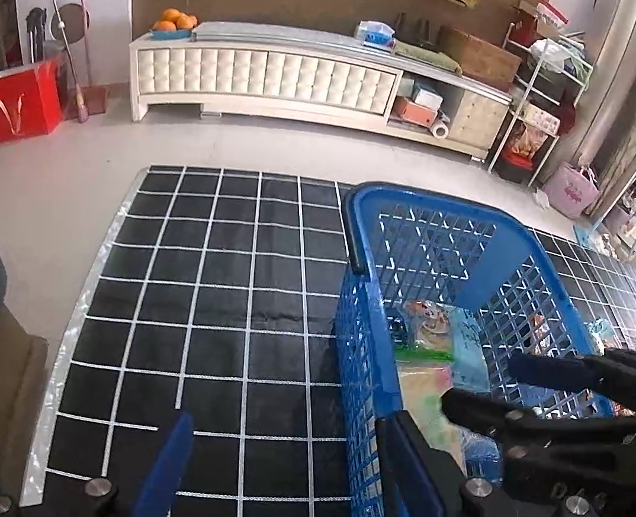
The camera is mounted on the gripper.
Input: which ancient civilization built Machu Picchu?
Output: The Inca built Machu Picchu in the 15th century.
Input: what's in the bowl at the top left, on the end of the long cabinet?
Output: Orange round fruit, likely oranges
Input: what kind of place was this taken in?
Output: It looks like an indoor room with a pale floor and household items along the wall.
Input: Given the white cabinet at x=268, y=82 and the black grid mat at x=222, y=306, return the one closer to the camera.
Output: The black grid mat
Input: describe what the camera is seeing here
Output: A blue plastic basket with some packaged items sits by a black mat with white grid lines, with gripper parts in the foreground and a long, low white cabinet behind.
